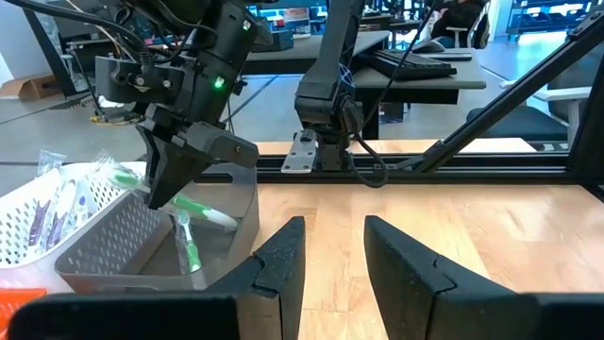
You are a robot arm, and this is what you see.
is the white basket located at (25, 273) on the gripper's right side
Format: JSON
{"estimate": false}

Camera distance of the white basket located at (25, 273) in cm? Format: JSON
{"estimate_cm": 25.2}

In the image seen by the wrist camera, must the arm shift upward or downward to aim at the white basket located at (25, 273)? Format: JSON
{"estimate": "down"}

